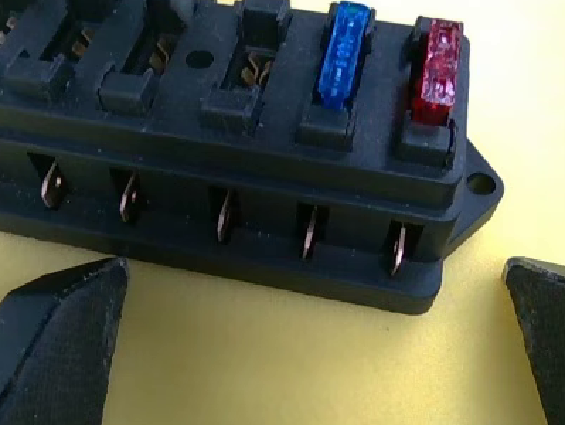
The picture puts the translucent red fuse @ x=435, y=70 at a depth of 8.4 cm.
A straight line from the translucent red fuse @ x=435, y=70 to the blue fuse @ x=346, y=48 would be 1.4 cm long.
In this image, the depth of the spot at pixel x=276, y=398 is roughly 9.2 cm.
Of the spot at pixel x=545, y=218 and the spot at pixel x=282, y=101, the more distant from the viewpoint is the spot at pixel x=545, y=218.
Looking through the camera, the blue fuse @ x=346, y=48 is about 8.6 cm away.
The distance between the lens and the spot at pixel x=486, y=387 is 9.4 cm.
